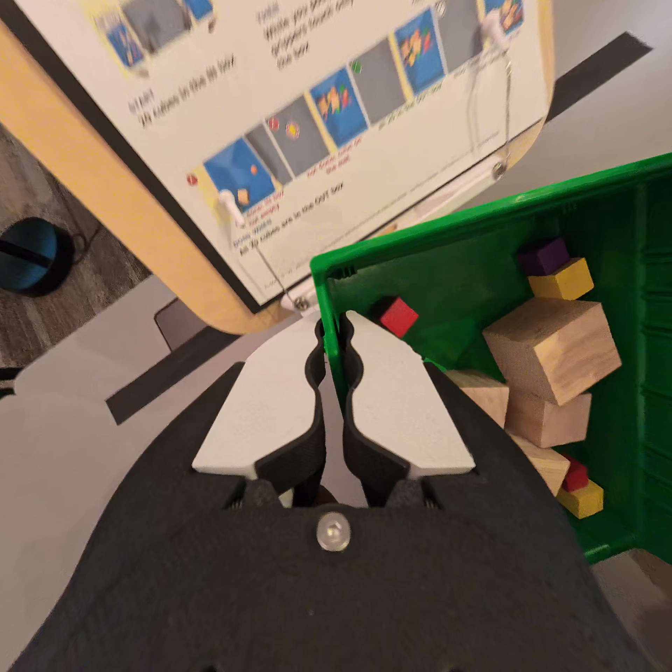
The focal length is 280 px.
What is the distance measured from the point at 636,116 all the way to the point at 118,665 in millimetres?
665

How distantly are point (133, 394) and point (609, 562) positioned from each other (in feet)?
2.137

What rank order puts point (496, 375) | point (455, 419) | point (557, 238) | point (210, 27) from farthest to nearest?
1. point (496, 375)
2. point (557, 238)
3. point (210, 27)
4. point (455, 419)

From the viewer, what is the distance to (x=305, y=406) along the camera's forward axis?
0.078 metres

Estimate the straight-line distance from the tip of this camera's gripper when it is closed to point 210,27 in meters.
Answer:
0.177

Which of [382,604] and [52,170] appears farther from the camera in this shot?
[52,170]

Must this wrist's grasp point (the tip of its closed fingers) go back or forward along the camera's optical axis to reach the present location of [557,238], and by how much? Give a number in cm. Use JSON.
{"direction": "forward", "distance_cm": 4.8}

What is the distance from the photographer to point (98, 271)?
134.2 centimetres

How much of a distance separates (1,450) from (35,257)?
130.8 centimetres

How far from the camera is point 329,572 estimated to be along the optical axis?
0.145 ft

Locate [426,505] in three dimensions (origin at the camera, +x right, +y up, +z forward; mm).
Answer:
(19, -36, 60)

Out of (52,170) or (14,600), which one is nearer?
(52,170)

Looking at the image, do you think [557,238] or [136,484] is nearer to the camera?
[136,484]

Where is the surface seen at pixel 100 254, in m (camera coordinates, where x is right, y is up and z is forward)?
(-1.130, 0.393, 1.355)

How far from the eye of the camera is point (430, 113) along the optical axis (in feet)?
0.682

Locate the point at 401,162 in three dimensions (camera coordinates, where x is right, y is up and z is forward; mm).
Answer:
(50, 133, 217)

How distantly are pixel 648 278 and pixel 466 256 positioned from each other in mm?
103

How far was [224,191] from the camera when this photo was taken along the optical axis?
0.629 feet

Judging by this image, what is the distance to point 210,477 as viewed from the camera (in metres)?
0.062

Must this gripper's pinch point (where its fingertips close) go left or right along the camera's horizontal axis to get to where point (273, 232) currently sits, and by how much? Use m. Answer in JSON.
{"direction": "left", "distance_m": 0.048}

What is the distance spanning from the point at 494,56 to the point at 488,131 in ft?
0.146

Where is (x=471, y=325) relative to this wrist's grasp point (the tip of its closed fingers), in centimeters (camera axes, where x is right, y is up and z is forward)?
(10.4, -0.2, 7.3)

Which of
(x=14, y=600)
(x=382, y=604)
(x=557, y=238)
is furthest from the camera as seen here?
(x=14, y=600)

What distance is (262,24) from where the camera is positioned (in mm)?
162

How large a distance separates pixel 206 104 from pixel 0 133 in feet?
8.295

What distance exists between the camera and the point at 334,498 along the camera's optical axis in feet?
1.200

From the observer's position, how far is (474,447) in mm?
67
